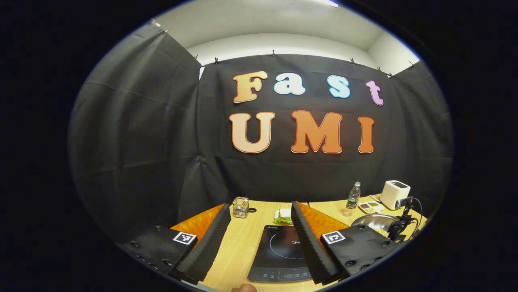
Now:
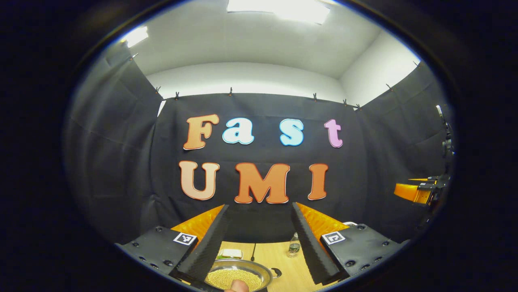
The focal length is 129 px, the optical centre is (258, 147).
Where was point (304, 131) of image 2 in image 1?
[350, 87]
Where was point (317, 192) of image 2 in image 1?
[366, 145]
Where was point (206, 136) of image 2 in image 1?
[257, 89]
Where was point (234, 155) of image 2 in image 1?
[287, 105]
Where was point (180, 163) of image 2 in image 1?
[231, 116]
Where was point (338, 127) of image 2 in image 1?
[378, 88]
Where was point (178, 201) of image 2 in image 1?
[227, 160]
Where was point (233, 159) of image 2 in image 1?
[287, 108]
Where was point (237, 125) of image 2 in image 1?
[287, 78]
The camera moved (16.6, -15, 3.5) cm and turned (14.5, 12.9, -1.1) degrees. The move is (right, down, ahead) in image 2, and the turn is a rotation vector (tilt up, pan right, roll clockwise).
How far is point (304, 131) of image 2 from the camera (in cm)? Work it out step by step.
Match in image 1: (350, 87)
Lens distortion: too large to triangulate
Estimated depth ≈ 84.2 cm
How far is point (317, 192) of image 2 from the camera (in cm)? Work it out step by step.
Match in image 1: (366, 145)
Lens distortion: too large to triangulate
Estimated depth ≈ 71.7 cm
